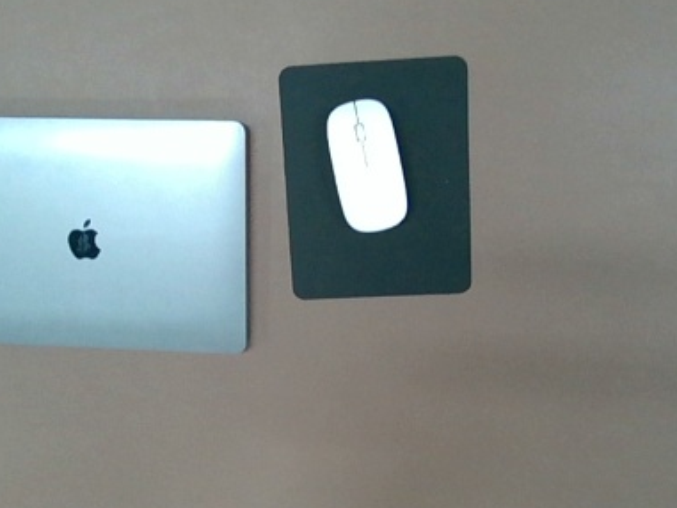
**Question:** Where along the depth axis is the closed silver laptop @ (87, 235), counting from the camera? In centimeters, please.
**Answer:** 63.4 cm

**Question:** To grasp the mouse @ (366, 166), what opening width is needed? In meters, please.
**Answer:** 0.060 m

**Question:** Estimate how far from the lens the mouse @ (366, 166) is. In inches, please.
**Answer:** 23.2 in

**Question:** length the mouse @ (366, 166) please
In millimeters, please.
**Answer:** 113 mm

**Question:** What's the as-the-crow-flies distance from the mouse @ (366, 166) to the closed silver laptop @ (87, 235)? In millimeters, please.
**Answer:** 265 mm

